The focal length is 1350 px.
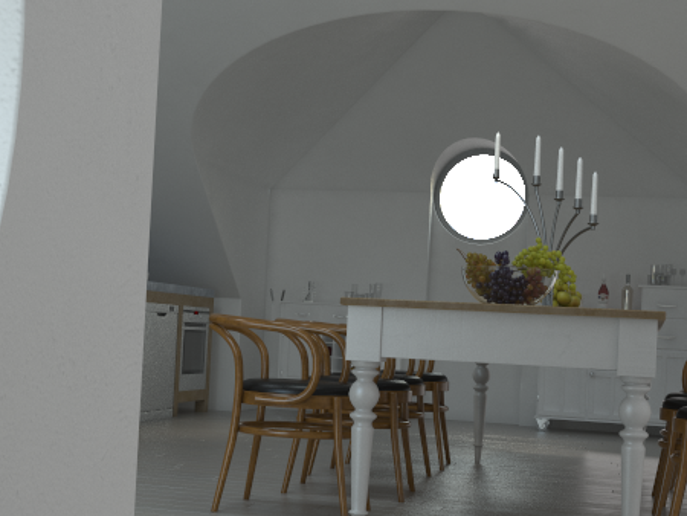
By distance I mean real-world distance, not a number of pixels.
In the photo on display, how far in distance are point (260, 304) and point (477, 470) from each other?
15.1ft

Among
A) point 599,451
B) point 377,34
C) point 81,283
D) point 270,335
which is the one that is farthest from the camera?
point 270,335

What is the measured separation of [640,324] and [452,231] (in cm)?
722

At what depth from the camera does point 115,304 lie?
2.13m

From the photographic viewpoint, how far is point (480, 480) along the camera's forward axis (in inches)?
260

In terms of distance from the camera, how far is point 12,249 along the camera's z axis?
5.84ft

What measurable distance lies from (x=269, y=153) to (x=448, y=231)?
172cm

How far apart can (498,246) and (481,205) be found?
35344 mm

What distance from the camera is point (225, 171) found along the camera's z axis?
10330mm

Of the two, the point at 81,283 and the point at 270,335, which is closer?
the point at 81,283

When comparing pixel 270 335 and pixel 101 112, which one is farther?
pixel 270 335

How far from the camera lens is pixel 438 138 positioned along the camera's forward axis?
35.7 feet

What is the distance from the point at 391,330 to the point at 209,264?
630 centimetres

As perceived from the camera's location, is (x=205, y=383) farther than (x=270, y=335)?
No

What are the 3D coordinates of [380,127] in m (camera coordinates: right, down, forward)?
(0.29, -1.04, 10.91)

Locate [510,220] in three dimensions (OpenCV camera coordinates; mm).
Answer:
(5593, -1248, 45925)

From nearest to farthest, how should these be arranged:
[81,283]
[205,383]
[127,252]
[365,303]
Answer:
[81,283], [127,252], [365,303], [205,383]

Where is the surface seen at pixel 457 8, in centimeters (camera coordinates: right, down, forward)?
(68, -149, 820)

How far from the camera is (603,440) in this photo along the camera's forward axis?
9840 millimetres

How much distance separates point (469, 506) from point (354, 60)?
16.3ft

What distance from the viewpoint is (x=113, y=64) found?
2095 mm

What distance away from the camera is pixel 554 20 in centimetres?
815

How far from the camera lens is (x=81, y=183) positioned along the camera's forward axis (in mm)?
1990
